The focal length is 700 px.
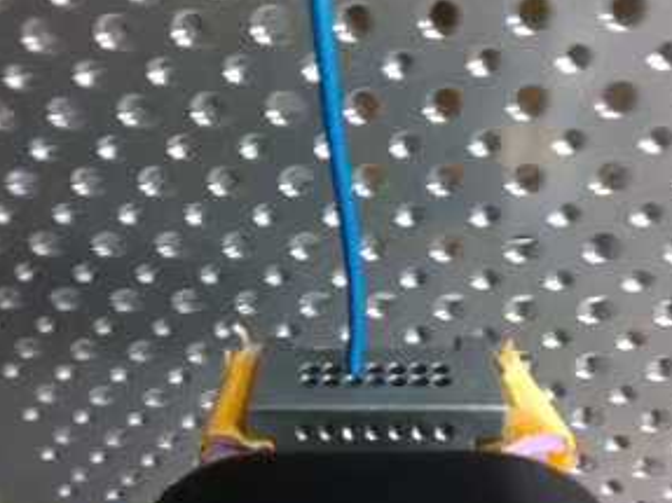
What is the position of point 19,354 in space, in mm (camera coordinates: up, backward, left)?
(-35, -243, 107)

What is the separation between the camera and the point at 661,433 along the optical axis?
0.698 feet

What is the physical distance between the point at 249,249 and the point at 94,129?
5.2 centimetres

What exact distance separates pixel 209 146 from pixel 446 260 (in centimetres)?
7.1

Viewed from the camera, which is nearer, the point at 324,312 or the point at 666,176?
the point at 666,176

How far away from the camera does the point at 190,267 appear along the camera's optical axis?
8.35 inches

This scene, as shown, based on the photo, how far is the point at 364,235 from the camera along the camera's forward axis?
0.196 meters

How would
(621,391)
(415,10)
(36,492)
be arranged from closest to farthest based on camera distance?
(415,10) < (621,391) < (36,492)

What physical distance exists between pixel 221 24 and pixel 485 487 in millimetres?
133

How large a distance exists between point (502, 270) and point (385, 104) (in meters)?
0.057

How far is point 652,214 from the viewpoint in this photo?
178mm

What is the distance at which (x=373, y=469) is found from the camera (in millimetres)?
81

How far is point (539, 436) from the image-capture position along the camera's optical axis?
0.110 m

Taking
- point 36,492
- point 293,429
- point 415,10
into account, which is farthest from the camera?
point 36,492

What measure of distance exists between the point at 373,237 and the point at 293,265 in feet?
0.084

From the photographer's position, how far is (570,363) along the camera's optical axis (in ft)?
0.673

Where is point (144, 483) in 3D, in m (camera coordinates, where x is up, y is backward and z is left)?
(-0.088, -0.267, 0.072)

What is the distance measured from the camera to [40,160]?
0.663 feet

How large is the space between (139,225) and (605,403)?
14.9cm

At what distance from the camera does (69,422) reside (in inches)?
10.11

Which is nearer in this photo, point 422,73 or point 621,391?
point 422,73

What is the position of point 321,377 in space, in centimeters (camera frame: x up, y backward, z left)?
(-2.1, -11.9, 0.2)
